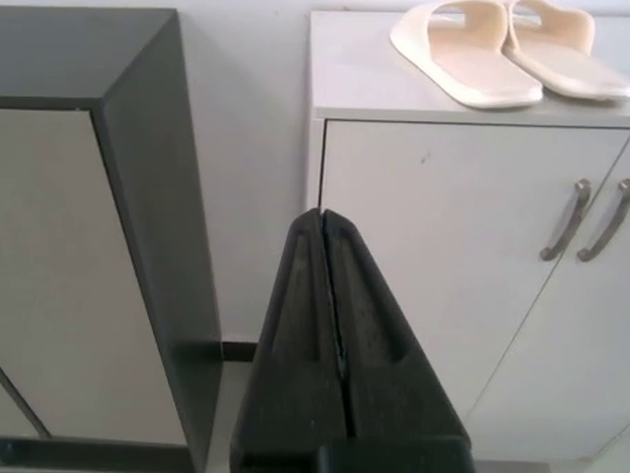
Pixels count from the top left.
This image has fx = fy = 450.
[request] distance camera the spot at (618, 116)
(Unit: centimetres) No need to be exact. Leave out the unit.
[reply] 35
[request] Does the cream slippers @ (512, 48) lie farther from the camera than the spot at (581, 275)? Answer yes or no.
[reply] no
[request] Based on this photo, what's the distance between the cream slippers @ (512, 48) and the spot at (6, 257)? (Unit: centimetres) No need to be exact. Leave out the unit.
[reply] 52
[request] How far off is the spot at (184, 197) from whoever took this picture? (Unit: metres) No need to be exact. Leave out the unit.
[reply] 0.60
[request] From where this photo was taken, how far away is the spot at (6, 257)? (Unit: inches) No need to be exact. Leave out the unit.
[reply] 18
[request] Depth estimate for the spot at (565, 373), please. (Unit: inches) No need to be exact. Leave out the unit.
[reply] 23
